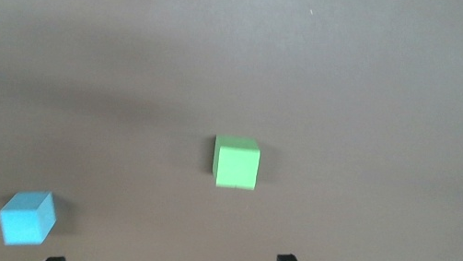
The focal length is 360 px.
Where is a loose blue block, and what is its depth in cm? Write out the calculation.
Position in the image: (27, 217)
Edges: (27, 192), (27, 244)
Size in pixels = 244 - 192 = 52 px
Actual size ≈ 8.5 cm
Distance from the camera = focal length * actual size / size in pixels = 360 * 8.5 / 52 = 58.8 cm
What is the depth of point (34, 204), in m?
0.563
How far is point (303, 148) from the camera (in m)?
0.572
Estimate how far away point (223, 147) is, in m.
0.519
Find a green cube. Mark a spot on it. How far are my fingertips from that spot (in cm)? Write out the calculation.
Where the fingertips would meet: pixel (173, 259), depth ≈ 16.4 cm
Green cube: pixel (235, 161), depth ≈ 52.0 cm
Ahead = object depth - fingertip depth = 52.0 - 16.4 = 35.6 cm
Right of the fingertips ≈ 6.7 cm
Down from the fingertips ≈ -1.3 cm
Distance = sqrt(ahead^2 + right^2 + down^2) = sqrt(35.6^2 + 6.7^2 + (-1.3)^2) = 36.2 cm
